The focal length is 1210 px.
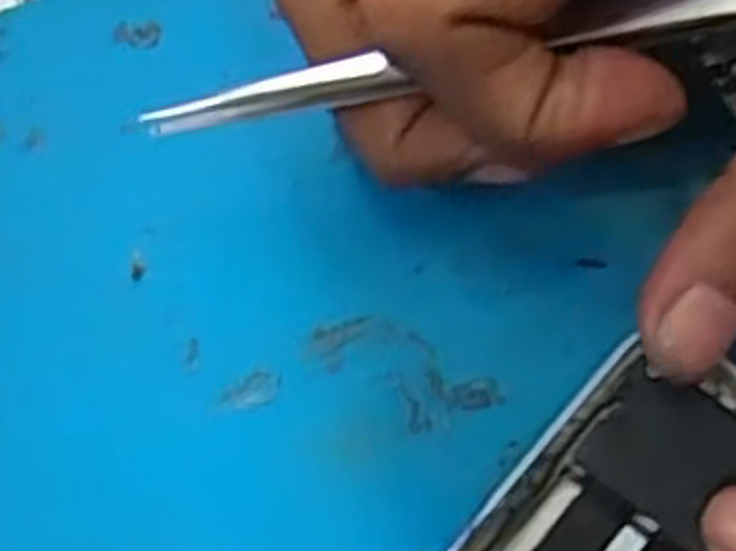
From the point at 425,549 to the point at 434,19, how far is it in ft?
0.242

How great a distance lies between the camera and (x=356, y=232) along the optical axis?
7.55 inches

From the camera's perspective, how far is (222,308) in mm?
189

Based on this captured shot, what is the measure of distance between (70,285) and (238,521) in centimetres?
4.7

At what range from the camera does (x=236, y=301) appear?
0.190 m

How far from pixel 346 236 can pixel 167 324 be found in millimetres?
31

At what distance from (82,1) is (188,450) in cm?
8.2

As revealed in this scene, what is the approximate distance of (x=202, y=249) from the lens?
193 millimetres

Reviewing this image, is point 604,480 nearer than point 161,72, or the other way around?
point 604,480

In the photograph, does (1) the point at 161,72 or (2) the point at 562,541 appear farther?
(1) the point at 161,72

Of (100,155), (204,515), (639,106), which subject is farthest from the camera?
(100,155)

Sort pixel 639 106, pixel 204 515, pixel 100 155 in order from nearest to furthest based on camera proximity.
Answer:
pixel 639 106, pixel 204 515, pixel 100 155

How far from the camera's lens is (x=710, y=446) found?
6.59 inches

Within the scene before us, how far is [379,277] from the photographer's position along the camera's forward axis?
7.45 inches

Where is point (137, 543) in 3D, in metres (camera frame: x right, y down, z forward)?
(-0.034, 0.040, 0.178)

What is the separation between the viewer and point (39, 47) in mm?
210

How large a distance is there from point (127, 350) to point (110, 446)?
0.60 inches

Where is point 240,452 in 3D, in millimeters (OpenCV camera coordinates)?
(-19, 27, 182)

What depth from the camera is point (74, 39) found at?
0.209 m

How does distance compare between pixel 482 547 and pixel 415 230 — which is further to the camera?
pixel 415 230

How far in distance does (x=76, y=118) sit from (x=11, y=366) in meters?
0.044

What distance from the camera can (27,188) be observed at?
19.9 centimetres

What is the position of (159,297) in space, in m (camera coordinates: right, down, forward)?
(-0.033, 0.004, 0.191)
